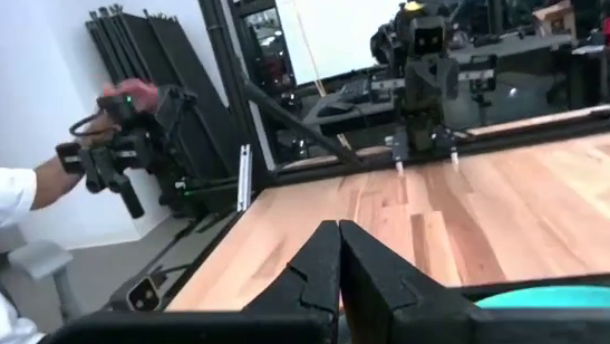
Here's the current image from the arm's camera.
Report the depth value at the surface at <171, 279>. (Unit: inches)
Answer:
19.7 in.
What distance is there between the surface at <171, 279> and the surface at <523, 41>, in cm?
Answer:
Approximately 119.8 cm.
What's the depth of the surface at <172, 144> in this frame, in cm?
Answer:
I'd estimate 83.1 cm.
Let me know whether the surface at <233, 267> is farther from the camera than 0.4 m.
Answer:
Yes
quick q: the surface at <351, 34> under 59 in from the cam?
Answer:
No
